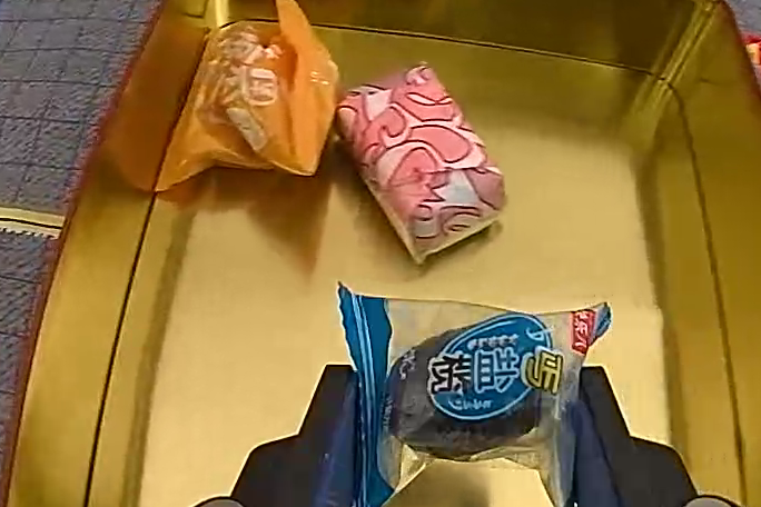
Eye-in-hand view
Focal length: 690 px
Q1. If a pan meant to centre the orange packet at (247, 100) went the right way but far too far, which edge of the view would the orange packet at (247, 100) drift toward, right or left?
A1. right

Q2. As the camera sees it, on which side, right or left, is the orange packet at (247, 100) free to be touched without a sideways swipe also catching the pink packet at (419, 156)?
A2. left

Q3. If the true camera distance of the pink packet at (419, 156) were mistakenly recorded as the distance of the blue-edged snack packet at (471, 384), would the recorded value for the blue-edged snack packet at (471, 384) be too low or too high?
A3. too high

